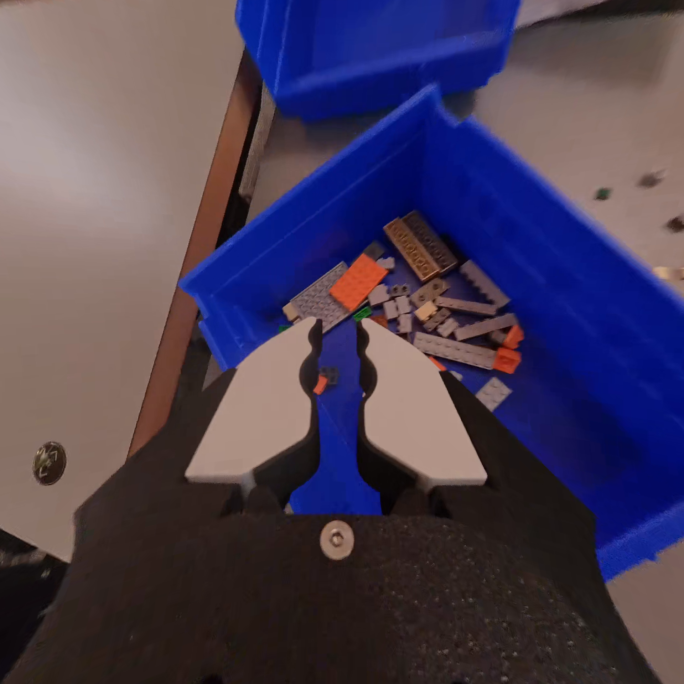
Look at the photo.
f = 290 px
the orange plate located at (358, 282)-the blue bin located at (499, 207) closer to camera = The blue bin.
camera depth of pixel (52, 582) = 0.598 meters.
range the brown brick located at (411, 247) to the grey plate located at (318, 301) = 0.098 meters.
